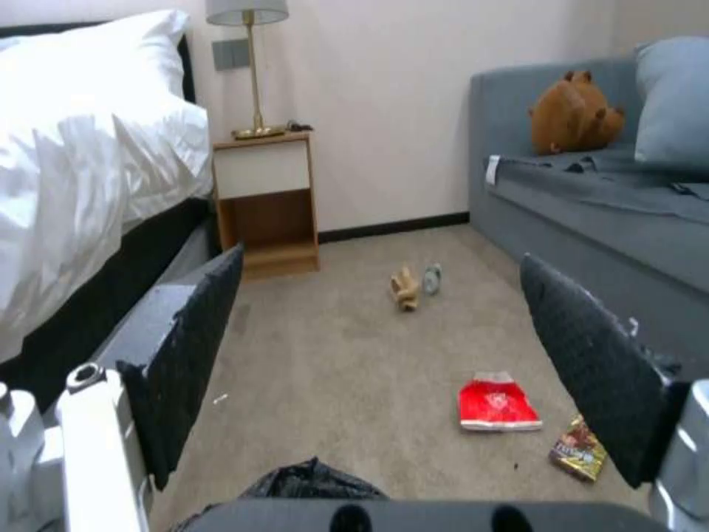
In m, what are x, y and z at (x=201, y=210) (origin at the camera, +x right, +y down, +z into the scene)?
(-0.647, -0.170, 1.524)

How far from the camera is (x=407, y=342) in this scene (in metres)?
1.07

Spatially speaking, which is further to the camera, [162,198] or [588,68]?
[588,68]

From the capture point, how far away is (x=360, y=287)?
1412 millimetres

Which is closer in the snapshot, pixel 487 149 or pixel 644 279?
pixel 644 279

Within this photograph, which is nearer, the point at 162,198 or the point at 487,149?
the point at 162,198

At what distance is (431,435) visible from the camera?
2.531 ft

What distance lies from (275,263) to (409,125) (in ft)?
2.82

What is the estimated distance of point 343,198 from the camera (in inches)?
73.38

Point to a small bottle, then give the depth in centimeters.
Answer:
(433, 278), 130.3 centimeters

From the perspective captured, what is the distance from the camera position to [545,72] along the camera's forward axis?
1705 mm

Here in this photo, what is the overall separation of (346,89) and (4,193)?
148.3 centimetres

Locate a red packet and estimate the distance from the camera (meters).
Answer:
[497, 406], 0.773 meters

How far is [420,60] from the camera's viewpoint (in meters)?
1.78

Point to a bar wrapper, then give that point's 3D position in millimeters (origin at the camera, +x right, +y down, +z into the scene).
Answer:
[579,450], at (431, 268, 689)

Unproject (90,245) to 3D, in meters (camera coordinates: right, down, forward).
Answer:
(-0.470, -0.025, 0.635)

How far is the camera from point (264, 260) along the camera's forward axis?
156.5 cm

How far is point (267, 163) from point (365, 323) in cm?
64.5

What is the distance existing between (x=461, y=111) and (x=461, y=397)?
1377 mm

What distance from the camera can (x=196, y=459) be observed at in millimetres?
766
